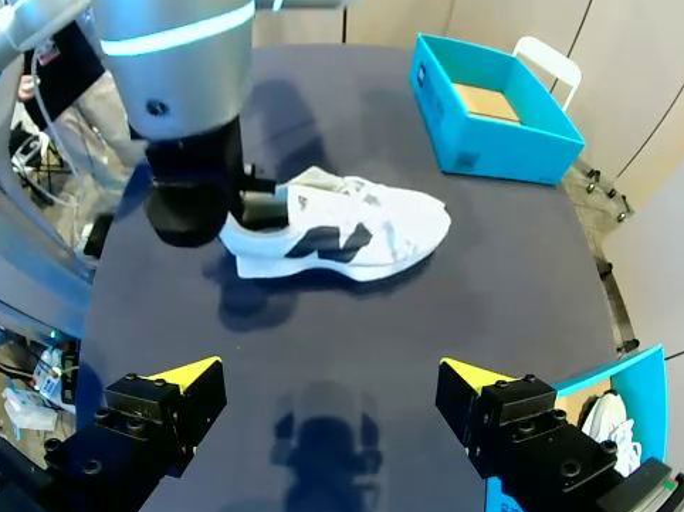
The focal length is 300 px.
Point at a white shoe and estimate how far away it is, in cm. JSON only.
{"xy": [348, 233], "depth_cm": 32.7}
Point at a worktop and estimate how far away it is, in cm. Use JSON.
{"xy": [327, 376], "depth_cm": 36.7}
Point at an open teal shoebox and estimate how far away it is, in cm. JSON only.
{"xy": [483, 119], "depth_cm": 40.3}
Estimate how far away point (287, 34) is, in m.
1.523
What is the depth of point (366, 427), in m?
0.336
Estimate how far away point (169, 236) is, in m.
0.204
